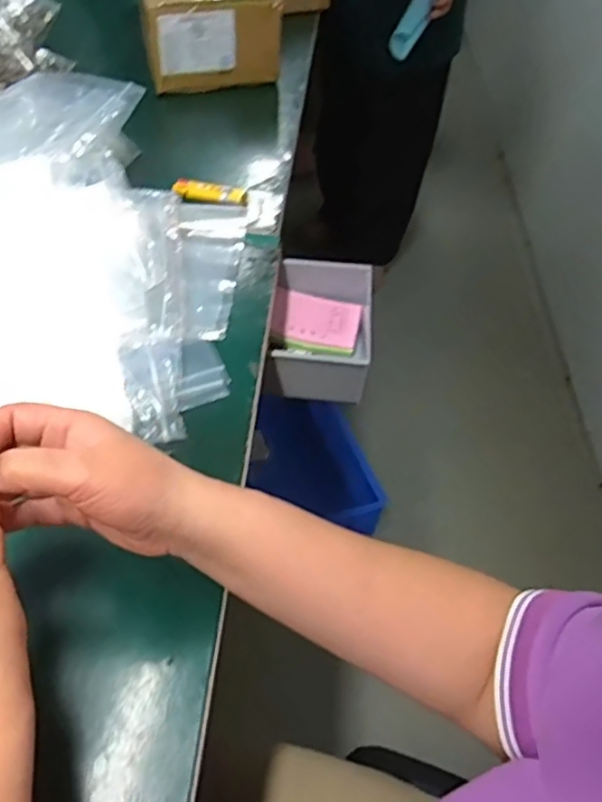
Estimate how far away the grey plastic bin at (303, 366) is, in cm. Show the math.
Edge pixels: (318, 261), (318, 400)
Real size ≈ 14.0 cm
Size in pixels = 400 - 261 = 139 px
Focal length ≈ 640 px
Distance from the camera = focal length × real size / size in pixels = 640 × 14.0 / 139 = 64.5 cm
